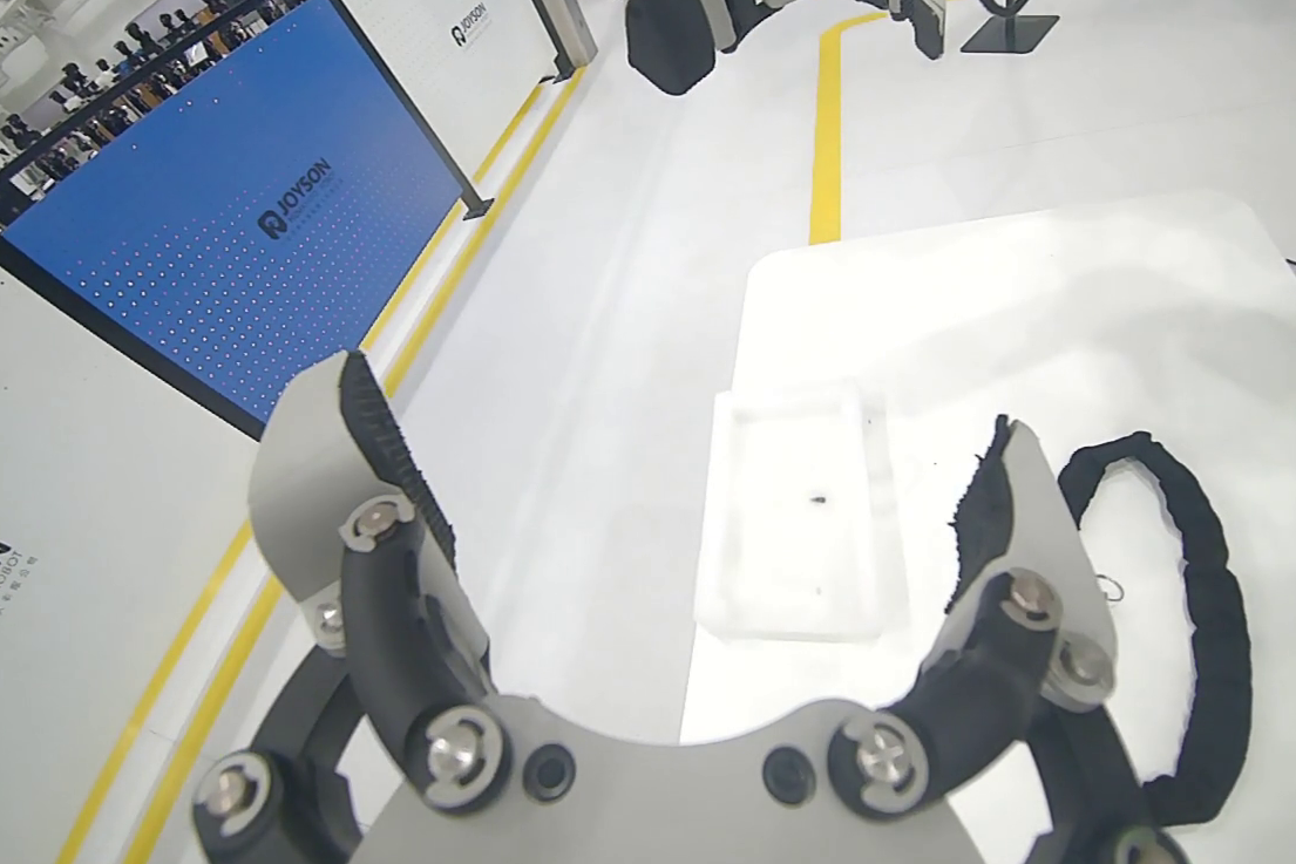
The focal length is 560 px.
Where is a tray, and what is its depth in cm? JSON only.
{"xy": [733, 451], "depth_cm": 62.1}
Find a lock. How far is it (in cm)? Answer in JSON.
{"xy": [1209, 593], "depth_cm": 40.3}
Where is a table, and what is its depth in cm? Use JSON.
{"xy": [1011, 315], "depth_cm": 63.1}
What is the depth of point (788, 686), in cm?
47.7
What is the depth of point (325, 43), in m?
2.096
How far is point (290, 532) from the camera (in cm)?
8.7
